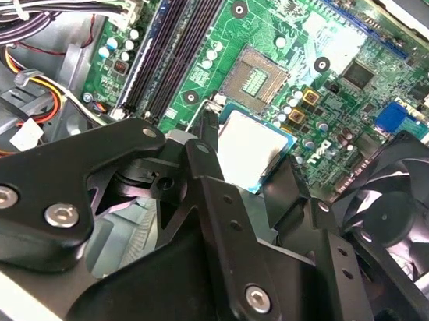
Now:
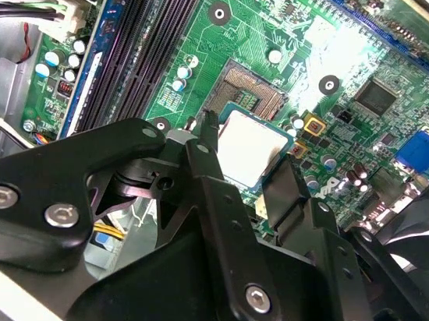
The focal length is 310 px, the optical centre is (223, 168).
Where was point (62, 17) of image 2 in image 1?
[126, 12]
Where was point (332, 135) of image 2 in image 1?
[325, 105]
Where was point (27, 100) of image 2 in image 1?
[88, 77]
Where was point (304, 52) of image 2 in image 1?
[303, 39]
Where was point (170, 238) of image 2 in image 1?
on the gripper
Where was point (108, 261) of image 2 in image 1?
[140, 216]
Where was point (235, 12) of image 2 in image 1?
[251, 8]
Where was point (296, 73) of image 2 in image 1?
[296, 55]
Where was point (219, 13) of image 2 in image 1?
[239, 9]
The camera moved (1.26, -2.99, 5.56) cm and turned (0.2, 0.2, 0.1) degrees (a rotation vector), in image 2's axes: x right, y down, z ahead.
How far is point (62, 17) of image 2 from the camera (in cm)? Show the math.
In image 1: (126, 12)
Lens distortion: small
With the camera's turn undone = (126, 12) rotated by (-0.2, -0.2, -0.1) degrees = (125, 13)
Disparity in x = 125 − 62 = 63 px
Pixels from centre = 125 − 223 = -98 px
Depth = (focal length × move right − pixels from centre × move ahead) / disparity = (310 × 1.26 − (-98) × 5.56) / 63 = (390.6 − (-544.88)) / 63 = 935.48 / 63 = 14.8 cm
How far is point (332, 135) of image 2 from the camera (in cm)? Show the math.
In image 1: (325, 105)
Lens distortion: small
With the camera's turn undone = (325, 105) rotated by (-0.2, -0.2, -0.1) degrees = (324, 106)
Disparity in y = 106 − 135 = -29 px
Pixels from centre = 106 − 168 = -62 px
Depth = (focal length × move down − pixels from centre × move ahead) / disparity = (310 × (-2.99) − (-62) × 5.56) / (-29) = (-926.9 − (-344.72)) / (-29) = -582.18 / (-29) = 20.1 cm
